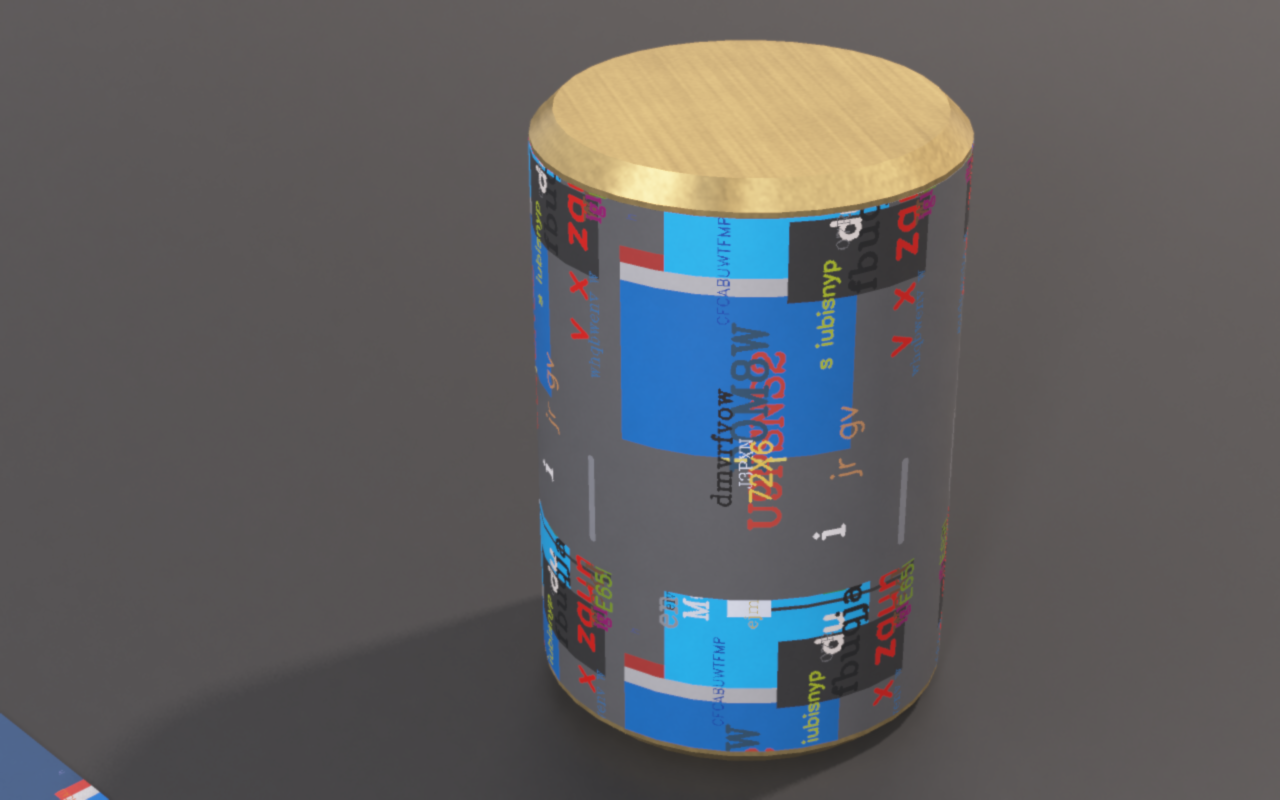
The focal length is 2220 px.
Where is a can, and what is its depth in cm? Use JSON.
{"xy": [746, 389], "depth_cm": 35.2}
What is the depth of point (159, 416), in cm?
50.6
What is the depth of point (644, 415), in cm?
35.9
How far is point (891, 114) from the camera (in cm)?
36.4
